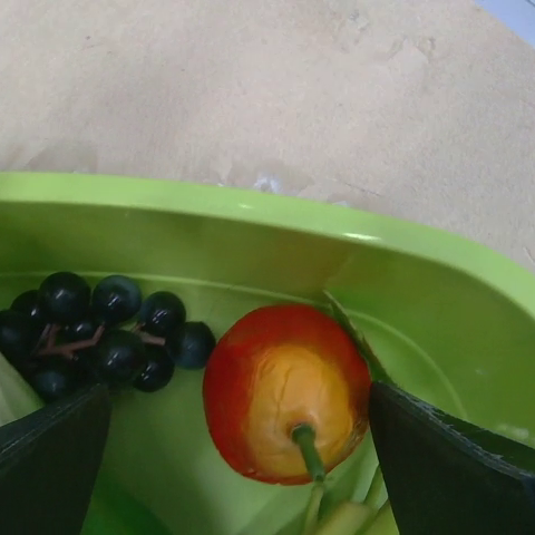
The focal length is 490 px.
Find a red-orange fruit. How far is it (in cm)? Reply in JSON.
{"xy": [287, 390], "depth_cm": 12.2}
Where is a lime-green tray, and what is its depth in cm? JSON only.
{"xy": [386, 229], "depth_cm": 12.0}
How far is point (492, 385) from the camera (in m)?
0.149
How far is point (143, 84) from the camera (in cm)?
21.6
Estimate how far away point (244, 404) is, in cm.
12.6
